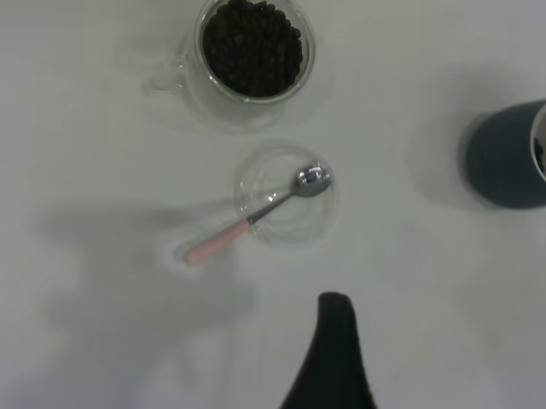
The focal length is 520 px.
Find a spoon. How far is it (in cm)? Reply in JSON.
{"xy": [311, 181], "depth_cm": 45.4}
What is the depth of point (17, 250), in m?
0.396
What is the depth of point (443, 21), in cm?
50.5
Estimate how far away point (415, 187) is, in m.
0.481
